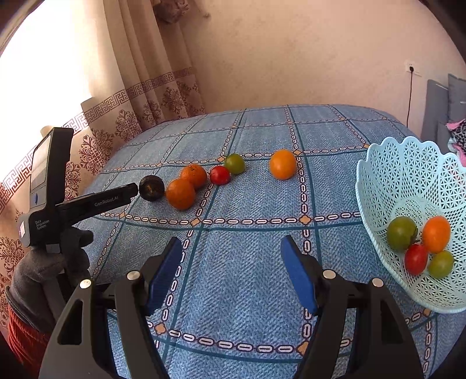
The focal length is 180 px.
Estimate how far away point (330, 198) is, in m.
0.19
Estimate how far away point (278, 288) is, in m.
0.13
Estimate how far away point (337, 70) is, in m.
0.75
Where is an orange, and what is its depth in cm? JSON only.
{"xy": [282, 165], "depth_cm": 21.5}
